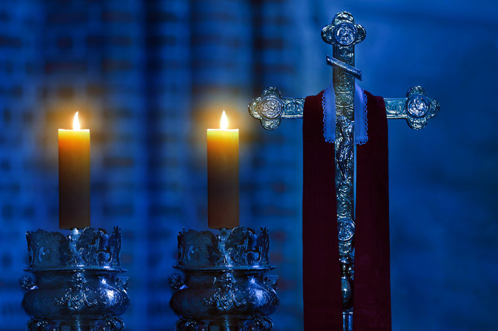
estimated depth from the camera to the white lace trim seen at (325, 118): 2.04 meters
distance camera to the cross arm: 2.07 meters
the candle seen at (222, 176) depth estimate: 1.93 meters
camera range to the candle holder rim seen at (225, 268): 1.85 meters
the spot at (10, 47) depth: 2.25 meters
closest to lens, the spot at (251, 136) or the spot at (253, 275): The spot at (253, 275)
